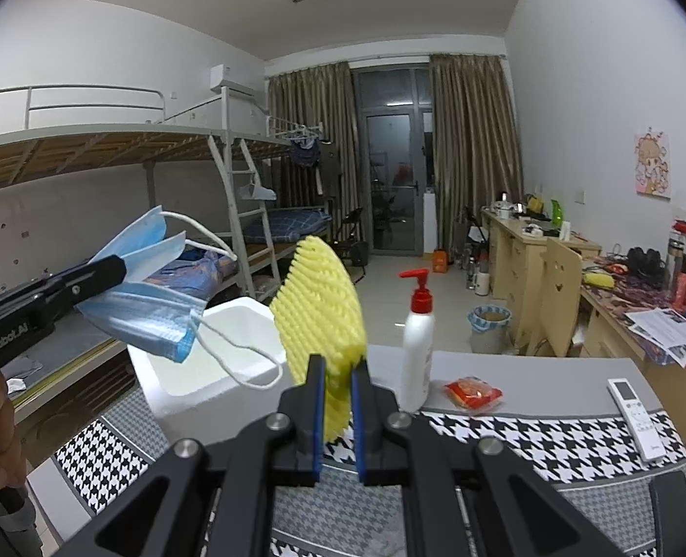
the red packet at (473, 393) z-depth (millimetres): 376
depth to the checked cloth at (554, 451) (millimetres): 265
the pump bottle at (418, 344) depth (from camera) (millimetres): 352
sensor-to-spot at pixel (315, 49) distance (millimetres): 3365
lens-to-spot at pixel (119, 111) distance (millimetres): 1729
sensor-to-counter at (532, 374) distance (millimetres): 425
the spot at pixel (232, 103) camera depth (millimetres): 3156
